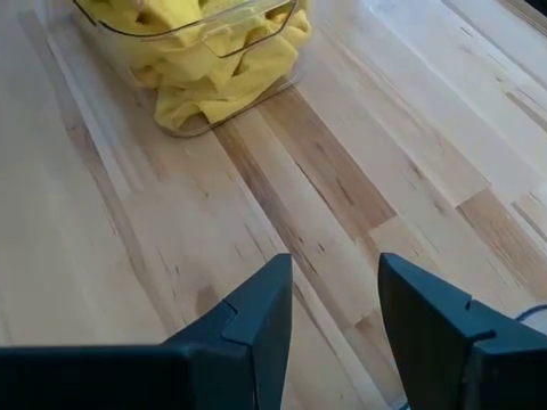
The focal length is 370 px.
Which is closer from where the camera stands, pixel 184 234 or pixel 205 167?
pixel 184 234

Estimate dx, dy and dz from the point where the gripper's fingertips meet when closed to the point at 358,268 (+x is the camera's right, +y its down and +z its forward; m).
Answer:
(0.041, 0.027, 0.154)

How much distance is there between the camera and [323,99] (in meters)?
0.34

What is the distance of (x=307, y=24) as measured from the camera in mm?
297

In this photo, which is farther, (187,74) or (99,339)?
(187,74)

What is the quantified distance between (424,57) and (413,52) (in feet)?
0.04

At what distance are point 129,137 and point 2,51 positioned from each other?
16.3cm

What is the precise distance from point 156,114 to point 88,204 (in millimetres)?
86

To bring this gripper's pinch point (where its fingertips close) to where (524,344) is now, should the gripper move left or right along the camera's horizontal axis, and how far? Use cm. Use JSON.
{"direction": "right", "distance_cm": 2.0}

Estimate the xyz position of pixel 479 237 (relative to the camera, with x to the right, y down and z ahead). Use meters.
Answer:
(0.159, 0.025, 0.272)

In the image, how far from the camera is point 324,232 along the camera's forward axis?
0.28m

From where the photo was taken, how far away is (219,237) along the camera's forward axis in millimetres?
273

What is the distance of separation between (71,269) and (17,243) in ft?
0.15

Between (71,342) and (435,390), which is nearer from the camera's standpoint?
(435,390)

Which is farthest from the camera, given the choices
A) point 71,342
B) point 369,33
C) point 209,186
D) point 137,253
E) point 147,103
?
point 369,33

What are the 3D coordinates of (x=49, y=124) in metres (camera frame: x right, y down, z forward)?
(-0.185, -0.067, 0.322)

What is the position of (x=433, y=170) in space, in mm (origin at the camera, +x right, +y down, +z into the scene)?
(135, -29, 301)

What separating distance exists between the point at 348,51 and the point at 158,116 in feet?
0.65

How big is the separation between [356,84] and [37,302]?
307 mm

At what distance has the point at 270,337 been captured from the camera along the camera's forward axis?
7.0cm

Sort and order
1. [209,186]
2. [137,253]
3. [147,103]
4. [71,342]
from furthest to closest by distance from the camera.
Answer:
[147,103], [209,186], [137,253], [71,342]

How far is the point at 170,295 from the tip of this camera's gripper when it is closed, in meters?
0.17

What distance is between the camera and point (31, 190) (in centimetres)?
29.2

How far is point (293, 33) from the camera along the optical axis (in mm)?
293

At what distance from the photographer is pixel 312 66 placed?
1.177 feet

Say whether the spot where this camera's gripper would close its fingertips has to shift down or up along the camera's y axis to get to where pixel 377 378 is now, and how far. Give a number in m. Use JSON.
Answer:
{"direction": "down", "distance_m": 0.091}

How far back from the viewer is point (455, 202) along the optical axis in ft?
0.94
